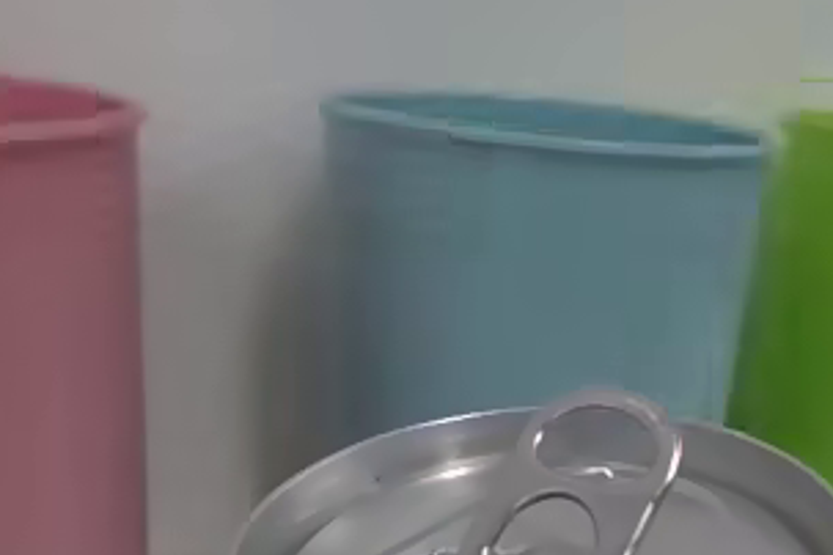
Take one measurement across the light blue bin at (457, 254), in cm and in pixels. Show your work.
Real size ≈ 14.0 cm
Edge pixels: (336, 267), (750, 247)
Apparent size = √((750 - 336)² + (267 - 247)²) = 414 px
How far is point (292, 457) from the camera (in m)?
0.481
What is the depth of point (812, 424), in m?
0.515
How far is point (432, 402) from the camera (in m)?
0.352
